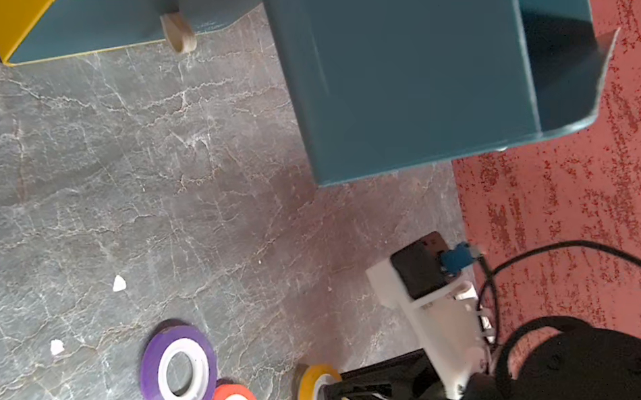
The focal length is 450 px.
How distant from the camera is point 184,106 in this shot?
31.1 centimetres

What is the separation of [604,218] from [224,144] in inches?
23.46

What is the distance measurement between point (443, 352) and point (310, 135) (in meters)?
0.201

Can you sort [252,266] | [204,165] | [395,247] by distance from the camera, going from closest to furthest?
[204,165], [252,266], [395,247]

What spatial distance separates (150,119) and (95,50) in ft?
0.164

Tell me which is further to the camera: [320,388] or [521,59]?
[320,388]

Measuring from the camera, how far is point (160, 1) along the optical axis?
0.764 ft

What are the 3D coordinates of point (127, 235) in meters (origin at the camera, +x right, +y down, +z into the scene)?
(-0.114, 0.019, 0.250)

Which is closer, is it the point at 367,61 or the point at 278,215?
the point at 367,61

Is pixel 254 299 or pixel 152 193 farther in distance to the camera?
pixel 254 299

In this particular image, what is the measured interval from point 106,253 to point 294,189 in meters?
0.196

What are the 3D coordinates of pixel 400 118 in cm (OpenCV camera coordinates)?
(1.9, -1.9, 12.8)

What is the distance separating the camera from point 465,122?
0.397 ft

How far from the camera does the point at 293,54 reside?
0.442 ft

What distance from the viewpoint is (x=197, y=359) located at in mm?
270

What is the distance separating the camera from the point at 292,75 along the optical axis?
0.137m

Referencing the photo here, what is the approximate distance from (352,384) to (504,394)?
10.3 centimetres

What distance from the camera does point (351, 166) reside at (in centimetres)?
13.9

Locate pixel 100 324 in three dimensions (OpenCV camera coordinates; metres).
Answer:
(-0.120, 0.064, 0.225)

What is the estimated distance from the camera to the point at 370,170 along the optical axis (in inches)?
5.37

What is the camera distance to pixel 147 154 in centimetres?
27.5

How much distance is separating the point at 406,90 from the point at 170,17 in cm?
18.6

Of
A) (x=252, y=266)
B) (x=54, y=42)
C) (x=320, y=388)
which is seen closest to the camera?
(x=54, y=42)
